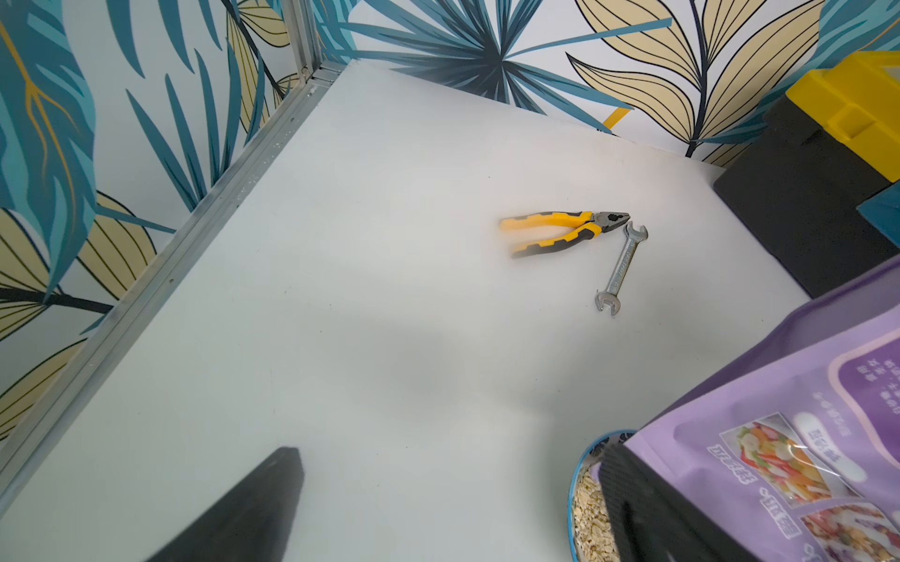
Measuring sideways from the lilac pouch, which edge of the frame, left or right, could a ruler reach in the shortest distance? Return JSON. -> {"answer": "right"}
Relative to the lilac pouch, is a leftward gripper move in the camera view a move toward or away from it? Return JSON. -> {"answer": "away from"}
